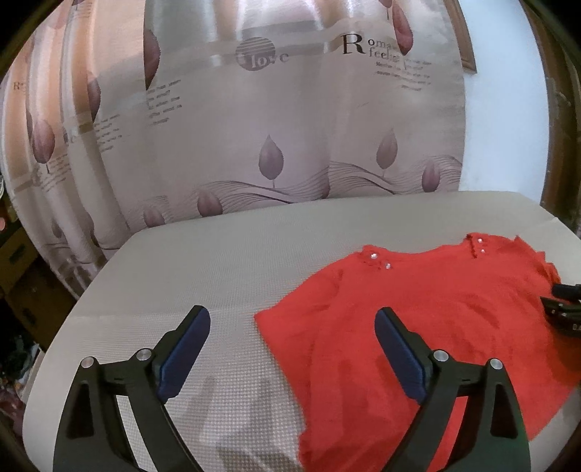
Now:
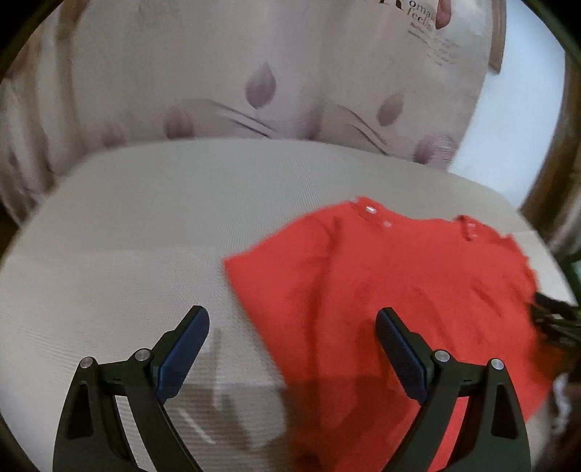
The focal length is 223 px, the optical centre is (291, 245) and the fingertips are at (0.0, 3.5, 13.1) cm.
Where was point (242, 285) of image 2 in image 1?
[263, 334]
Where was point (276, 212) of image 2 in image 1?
[294, 271]
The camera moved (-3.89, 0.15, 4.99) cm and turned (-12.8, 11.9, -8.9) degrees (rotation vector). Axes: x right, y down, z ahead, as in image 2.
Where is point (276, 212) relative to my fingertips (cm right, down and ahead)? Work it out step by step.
Match in image 1: (294, 271)
Lens distortion: small
Without the rotation = (294, 271) rotated by (12.8, -11.9, 8.9) degrees = (247, 217)
Disparity in x = 247 - 276 = -29 px
Pixels from centre = 247 - 291 = -44 px
Depth = (focal length × move right - pixels from centre × move ahead) / disparity = (223 × (-3.89) - (-44) × 4.99) / (-29) = (-867.47 - (-219.56)) / (-29) = -647.91 / (-29) = 22.3 cm
Right of the camera = (x - centre x) × depth / focal length = (276 - 291) × 22.3 / 223 = -1.5 cm
Down from the camera = (y - centre y) × depth / focal length = (212 - 245) × 22.3 / 223 = -3.3 cm
From the fingertips = (right, down, depth) - fingertips = (-1.5, -3.3, 22.3) - (0.0, 3.5, 13.1) = (-1.5, -6.8, 9.2) cm
Between the fingers? no
